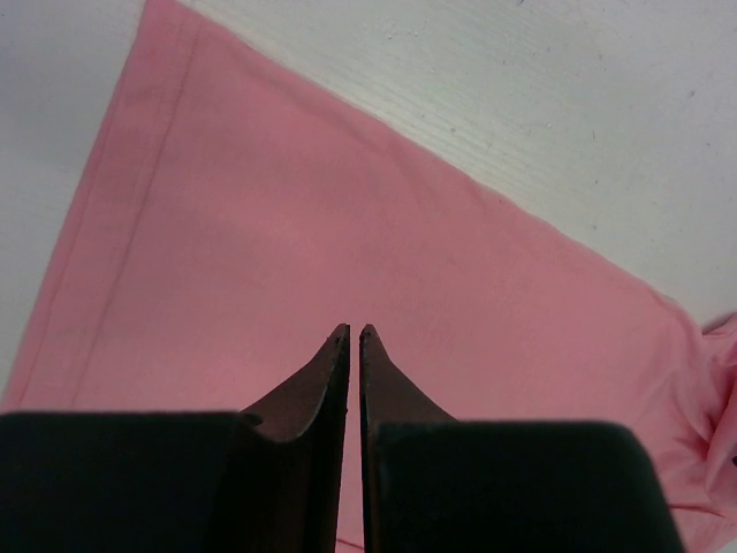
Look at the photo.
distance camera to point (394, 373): 0.105 meters
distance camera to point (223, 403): 0.262 meters
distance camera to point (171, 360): 0.247 meters
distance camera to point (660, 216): 0.283 meters
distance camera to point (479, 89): 0.233 meters
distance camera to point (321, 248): 0.244 meters
